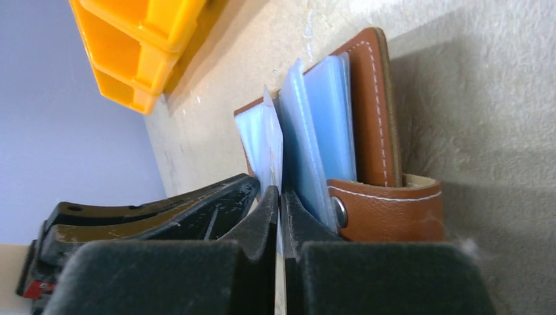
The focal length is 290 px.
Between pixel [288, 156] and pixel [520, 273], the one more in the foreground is pixel [520, 273].
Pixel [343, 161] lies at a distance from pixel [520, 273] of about 6 cm.
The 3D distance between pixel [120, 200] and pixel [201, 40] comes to 62 cm.
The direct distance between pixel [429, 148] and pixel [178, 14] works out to 16 cm.
